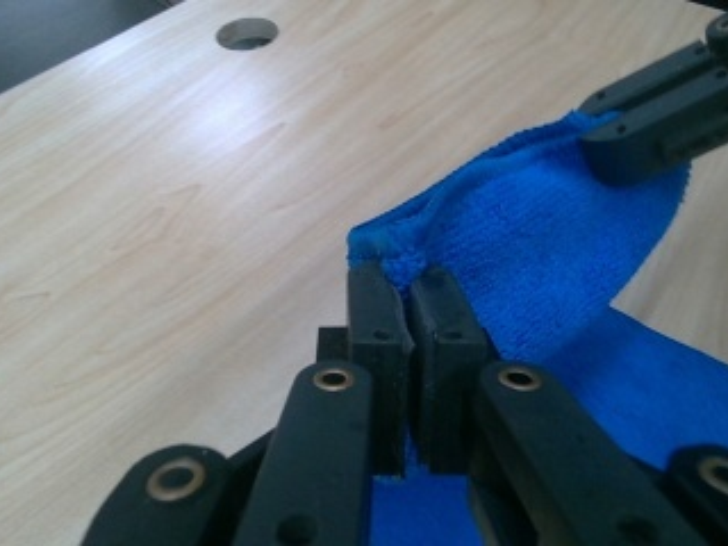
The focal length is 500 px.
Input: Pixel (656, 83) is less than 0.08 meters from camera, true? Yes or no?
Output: No.
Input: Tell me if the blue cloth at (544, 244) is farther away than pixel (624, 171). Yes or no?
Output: No.
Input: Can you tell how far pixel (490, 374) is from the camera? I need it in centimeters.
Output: About 7.1 centimeters.
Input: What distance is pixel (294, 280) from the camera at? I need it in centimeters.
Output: About 24.8 centimeters.
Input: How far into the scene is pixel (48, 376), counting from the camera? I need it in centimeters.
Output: About 21.8 centimeters.
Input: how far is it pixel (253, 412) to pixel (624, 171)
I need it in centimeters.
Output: About 16.5 centimeters.
